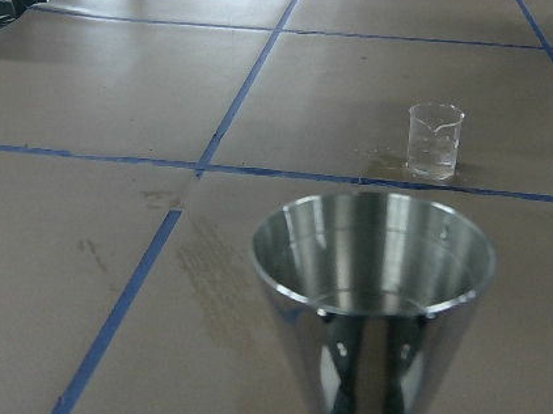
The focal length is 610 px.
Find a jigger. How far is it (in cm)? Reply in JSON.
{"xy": [355, 332], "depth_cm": 18.8}
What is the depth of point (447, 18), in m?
0.997
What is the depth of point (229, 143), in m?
0.615
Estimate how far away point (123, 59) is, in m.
0.804
